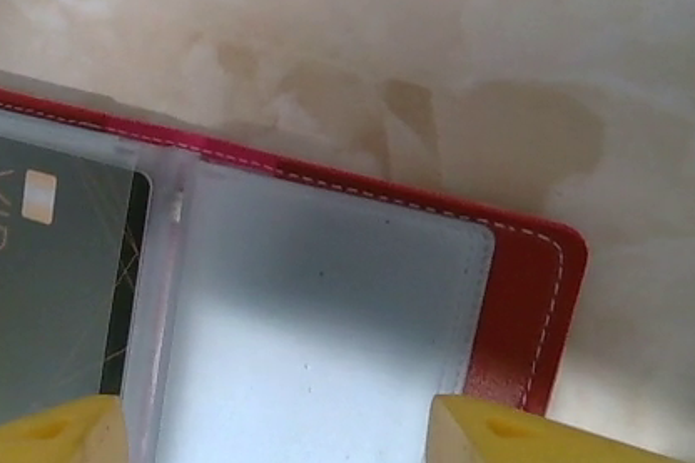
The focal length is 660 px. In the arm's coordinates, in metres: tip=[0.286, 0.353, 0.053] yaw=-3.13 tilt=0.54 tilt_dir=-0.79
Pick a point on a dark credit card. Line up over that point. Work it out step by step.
Dark credit card: at (44, 223)
Spot straight below the gripper: (350, 347)
Offset right in the picture ≈ -0.069 m
Offset up in the picture ≈ 0.022 m
Picture right, in the arm's axes = (cos(yaw), sin(yaw)) = (cos(-3.13), sin(-3.13)) = (-1.000, -0.012)
Picture up, in the arm's axes = (-sin(yaw), cos(yaw)) = (0.012, -1.000)
Move = offset right × picture right + offset up × picture up = -0.069 × (-1.000, -0.012) + 0.022 × (0.012, -1.000) = (0.069, -0.021) m
Goal = tip + move = (0.286, 0.353) + (0.069, -0.021) = (0.355, 0.332) m
Distance to move = √(0.069² + (-0.021)²) = 0.072 m
Lined up before the move (within 0.02 m)? 0.072 ≥ 0.02, so no
